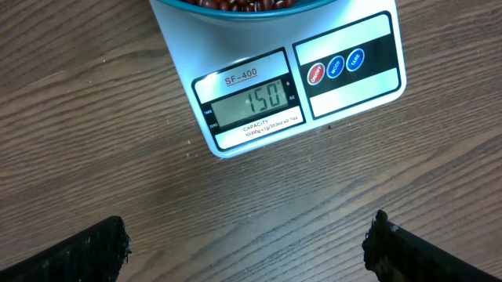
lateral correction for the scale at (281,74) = right
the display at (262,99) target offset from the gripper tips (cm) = 0.8 to the right, 2.0 up, 10.5 forward
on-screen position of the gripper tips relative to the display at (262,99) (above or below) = below
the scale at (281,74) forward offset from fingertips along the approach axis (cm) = 10.9
